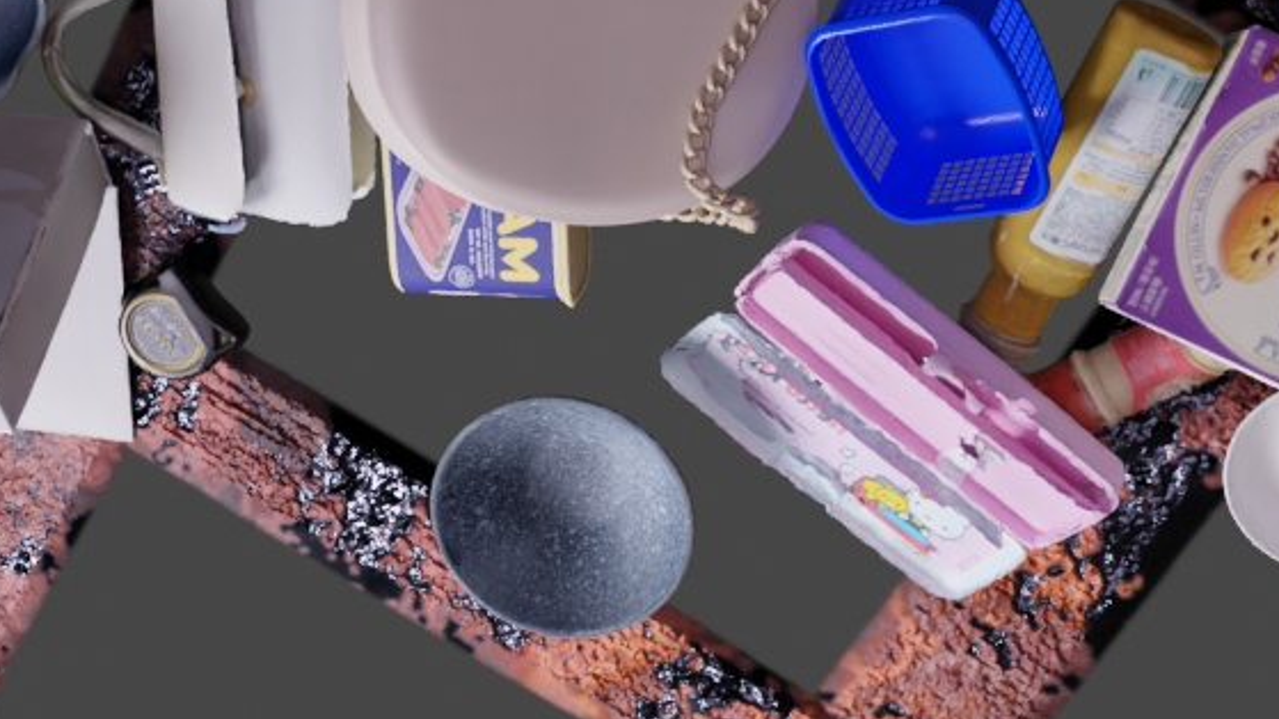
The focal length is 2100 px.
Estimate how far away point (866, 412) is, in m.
1.018
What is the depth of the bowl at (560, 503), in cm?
109.4
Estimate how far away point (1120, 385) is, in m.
0.992
